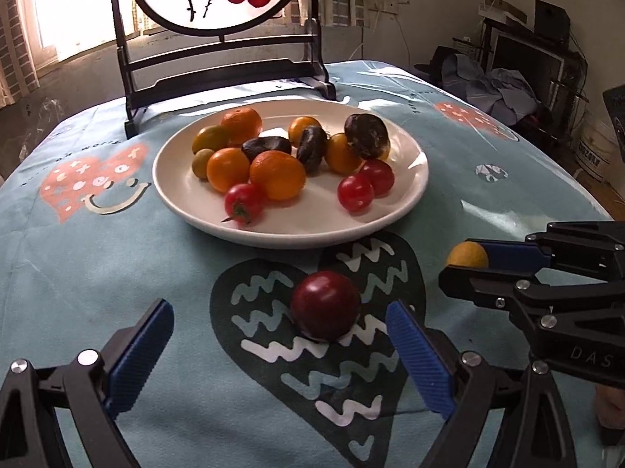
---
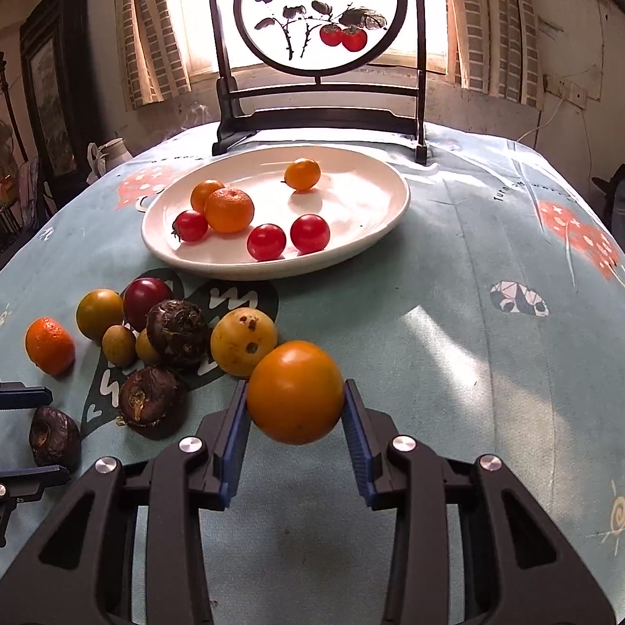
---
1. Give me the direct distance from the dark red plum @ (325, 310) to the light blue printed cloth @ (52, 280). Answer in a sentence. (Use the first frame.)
The distance from the dark red plum @ (325, 310) to the light blue printed cloth @ (52, 280) is 8.5 inches.
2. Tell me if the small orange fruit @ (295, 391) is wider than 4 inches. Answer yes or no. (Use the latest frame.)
no
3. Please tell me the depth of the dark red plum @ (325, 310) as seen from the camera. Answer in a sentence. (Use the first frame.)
The camera sees the dark red plum @ (325, 310) at a depth of 5.3 inches.
